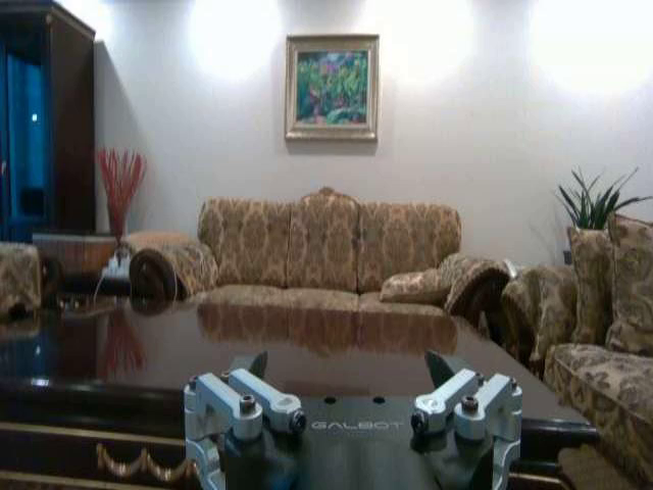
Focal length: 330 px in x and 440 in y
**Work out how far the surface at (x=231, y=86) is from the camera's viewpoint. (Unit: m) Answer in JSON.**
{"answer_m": 2.872}

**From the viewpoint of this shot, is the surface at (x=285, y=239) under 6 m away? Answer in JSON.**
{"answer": true}

